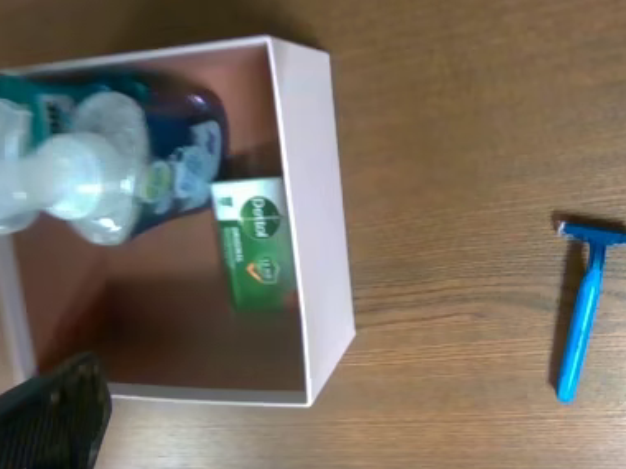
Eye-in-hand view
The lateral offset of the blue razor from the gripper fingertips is 13.8 cm right.
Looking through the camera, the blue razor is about 31.2 cm away.
